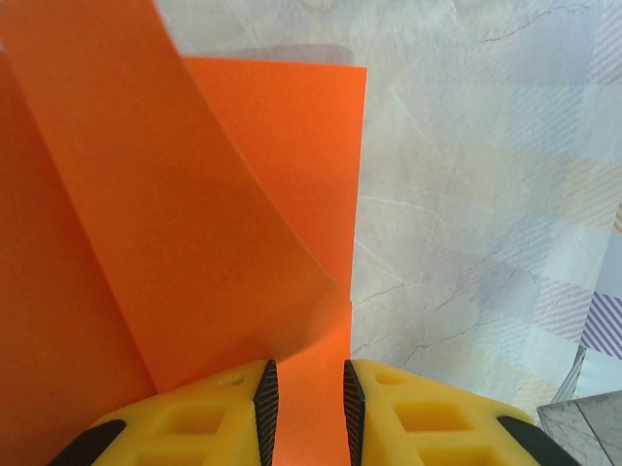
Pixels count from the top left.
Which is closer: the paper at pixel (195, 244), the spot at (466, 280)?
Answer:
the paper at pixel (195, 244)
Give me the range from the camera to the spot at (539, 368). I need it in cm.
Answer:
33.7cm
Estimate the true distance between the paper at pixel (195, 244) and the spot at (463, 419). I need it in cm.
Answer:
5.5cm
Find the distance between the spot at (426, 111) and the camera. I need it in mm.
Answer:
112mm
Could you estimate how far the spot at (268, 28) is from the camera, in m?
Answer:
0.070m
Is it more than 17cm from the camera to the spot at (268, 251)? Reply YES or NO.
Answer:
NO
